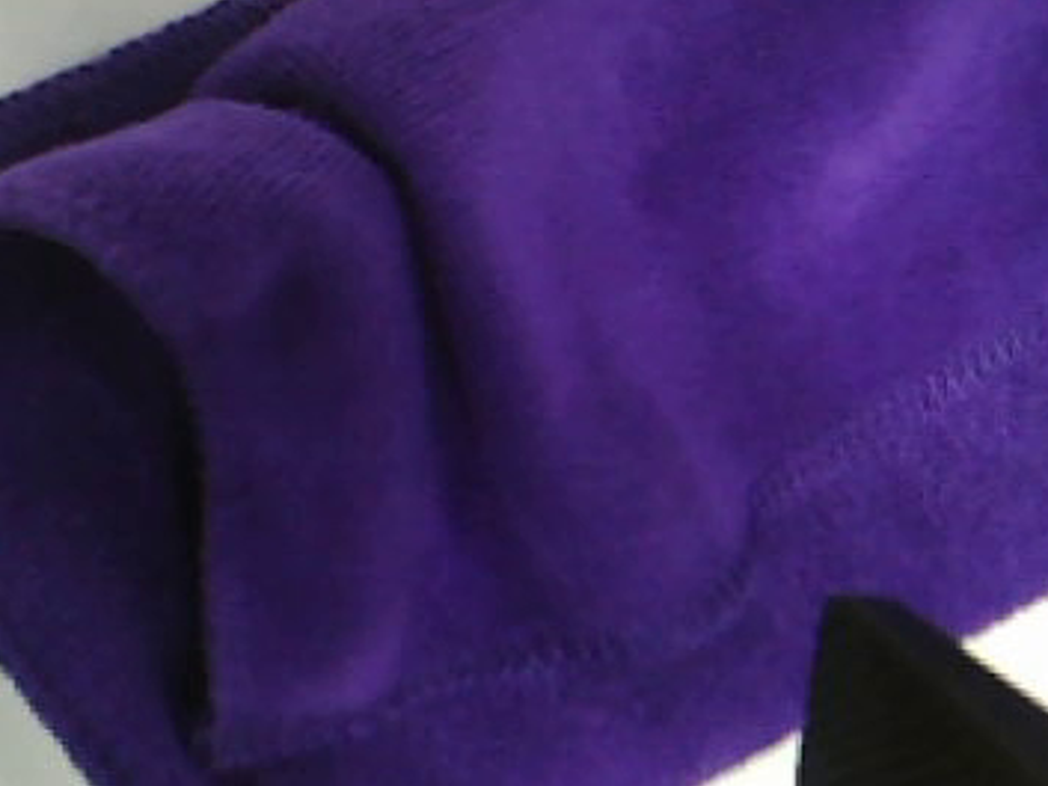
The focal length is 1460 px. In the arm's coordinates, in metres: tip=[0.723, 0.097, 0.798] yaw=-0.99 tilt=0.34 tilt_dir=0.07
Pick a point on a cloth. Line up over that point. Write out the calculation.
Cloth: at (764, 212)
Spot straight below the gripper: (286, 564)
Error right in the picture ≈ 0.063 m
Error up in the picture ≈ 0.043 m
Picture right, in the arm's axes = (cos(yaw), sin(yaw)) = (cos(-0.99), sin(-0.99)) = (0.549, -0.836)
Picture up, in the arm's axes = (-sin(yaw), cos(yaw)) = (0.836, 0.549)
Move = error right × picture right + error up × picture up = 0.063 × (0.549, -0.836) + 0.043 × (0.836, 0.549) = (0.071, -0.029) m
Target = tip + move = (0.723, 0.097) + (0.071, -0.029) = (0.794, 0.068) m
Distance to move = √(0.071² + (-0.029)²) = 0.077 m
Lined up before moving (within 0.02 m)? 0.077 ≥ 0.02, so no
